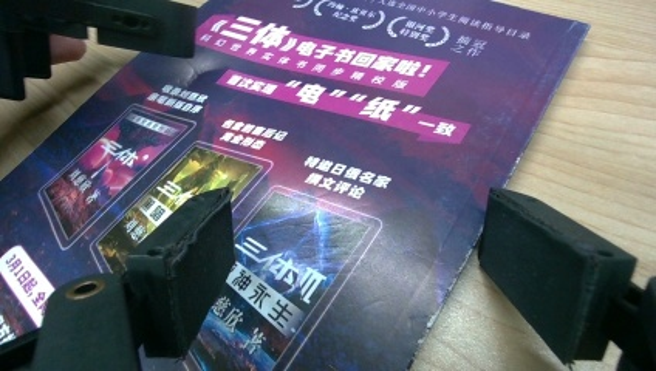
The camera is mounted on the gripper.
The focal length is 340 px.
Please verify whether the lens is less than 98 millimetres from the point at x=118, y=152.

no

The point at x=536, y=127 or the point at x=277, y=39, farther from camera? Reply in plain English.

The point at x=277, y=39 is the farther one.

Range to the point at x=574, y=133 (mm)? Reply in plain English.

Close to 117 millimetres.

